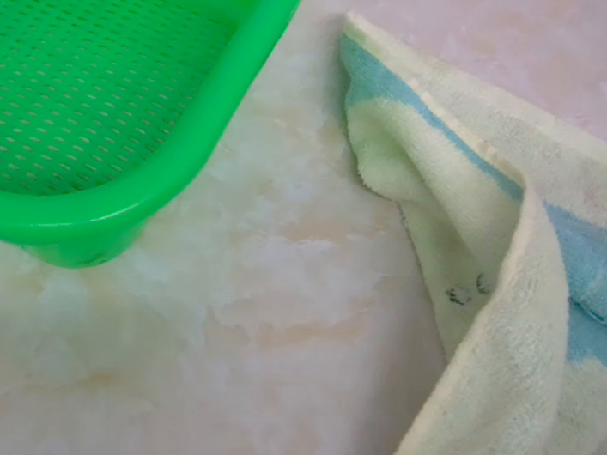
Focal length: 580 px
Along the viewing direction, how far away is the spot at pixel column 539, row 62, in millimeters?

397 millimeters

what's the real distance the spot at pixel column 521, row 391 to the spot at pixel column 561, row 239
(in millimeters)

84 millimeters

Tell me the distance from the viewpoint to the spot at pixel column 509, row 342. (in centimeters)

25 centimeters

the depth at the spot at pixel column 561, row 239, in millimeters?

298 millimeters

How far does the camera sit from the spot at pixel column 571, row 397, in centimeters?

29 centimeters

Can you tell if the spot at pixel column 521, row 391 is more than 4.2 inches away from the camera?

yes

